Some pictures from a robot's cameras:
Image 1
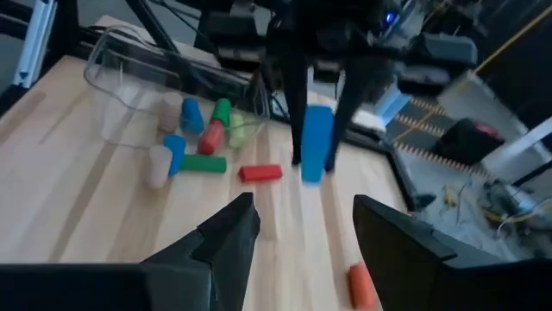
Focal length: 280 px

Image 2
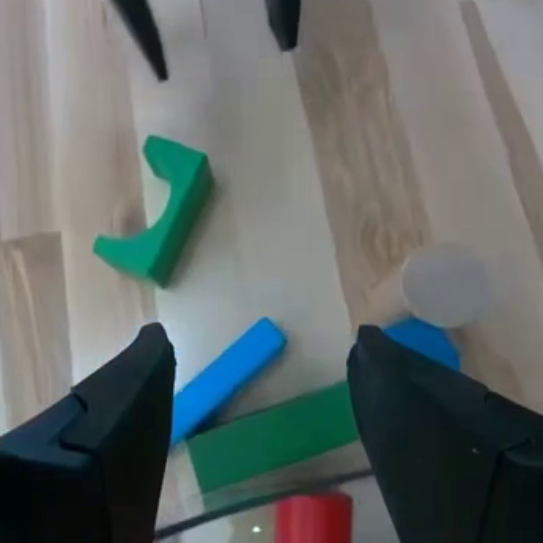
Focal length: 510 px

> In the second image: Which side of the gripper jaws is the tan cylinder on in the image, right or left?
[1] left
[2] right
[2] right
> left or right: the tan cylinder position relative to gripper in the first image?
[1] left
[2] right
[1] left
